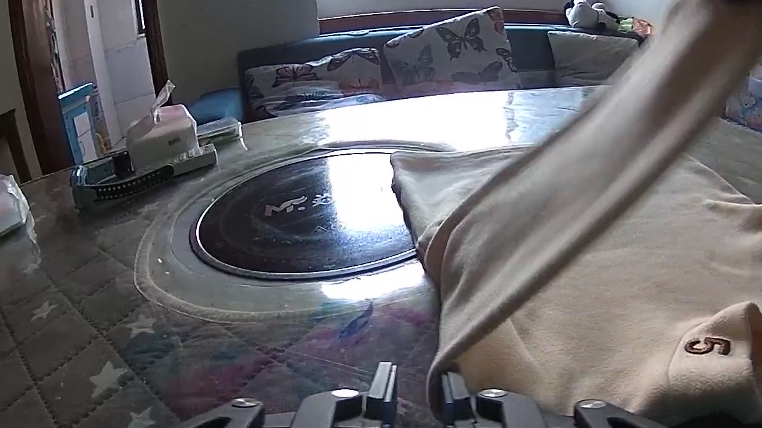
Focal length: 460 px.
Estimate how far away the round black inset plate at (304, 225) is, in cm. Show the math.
True size: about 15.8 cm
Opposite edges: (198, 246), (395, 199)
Size in the image = sqrt((395 - 198)^2 + (246 - 199)^2) = 203 px
Depth = focal length * true size / size in the image = 460 * 15.8 / 203 = 35.8 cm
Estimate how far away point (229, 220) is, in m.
0.35
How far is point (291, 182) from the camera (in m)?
0.41
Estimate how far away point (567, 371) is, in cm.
17.9
